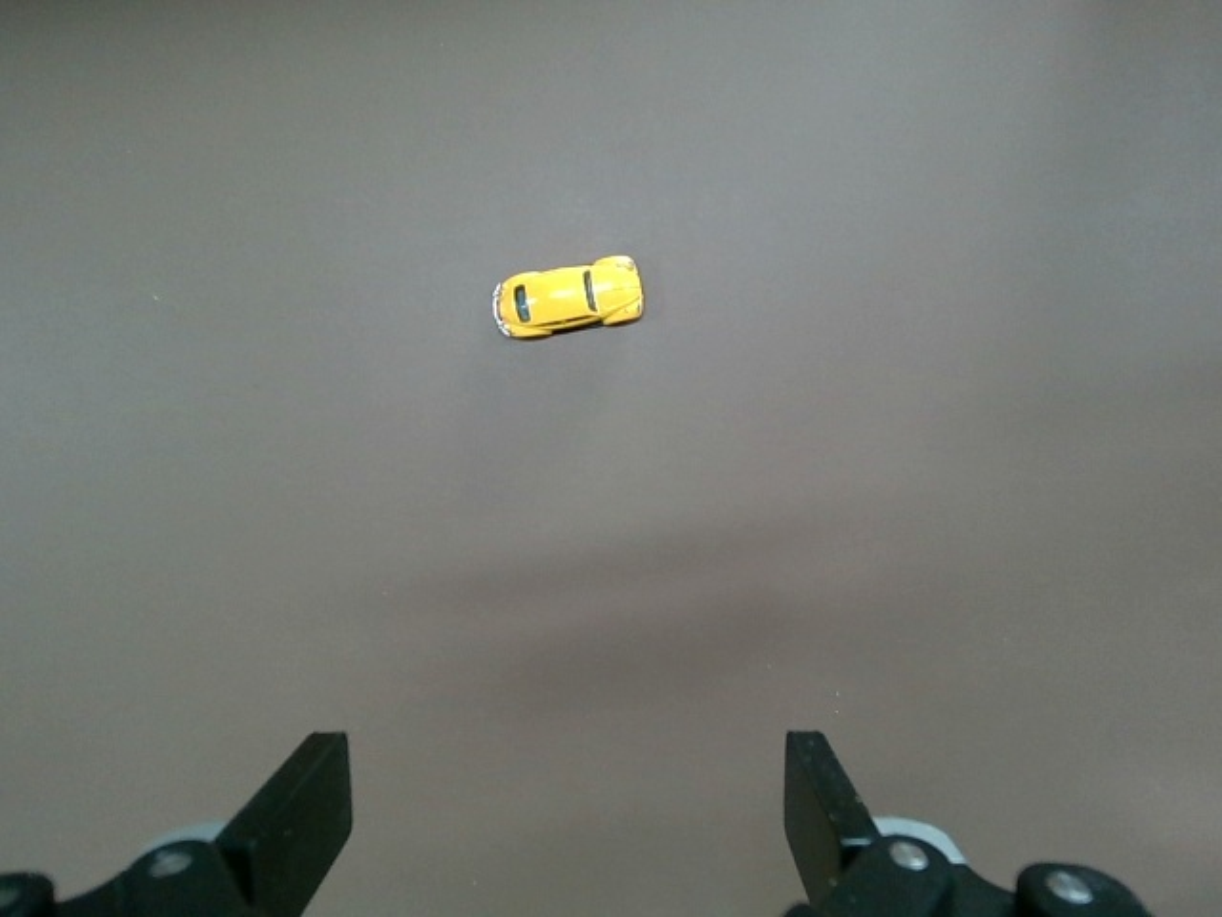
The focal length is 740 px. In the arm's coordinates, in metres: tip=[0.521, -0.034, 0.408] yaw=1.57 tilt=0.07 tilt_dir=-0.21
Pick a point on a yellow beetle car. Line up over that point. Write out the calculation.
Yellow beetle car: at (537, 304)
Going straight down, the gripper lands at: (611, 465)
Gap right in the picture ≈ -0.050 m
Gap up in the picture ≈ 0.121 m
Picture right, in the arm's axes = (cos(yaw), sin(yaw)) = (cos(1.57), sin(1.57)) = (0.001, 1.000)
Picture up, in the arm's axes = (-sin(yaw), cos(yaw)) = (-1.000, 0.001)
Move = gap right × picture right + gap up × picture up = -0.050 × (0.001, 1.000) + 0.121 × (-1.000, 0.001) = (-0.121, -0.050) m
Goal = tip + move = (0.521, -0.034) + (-0.121, -0.050) = (0.400, -0.084) m
Distance to move = √((-0.121)² + (-0.050)²) = 0.131 m
Lined up already (within 0.02 m)? 0.131 ≥ 0.02, so no
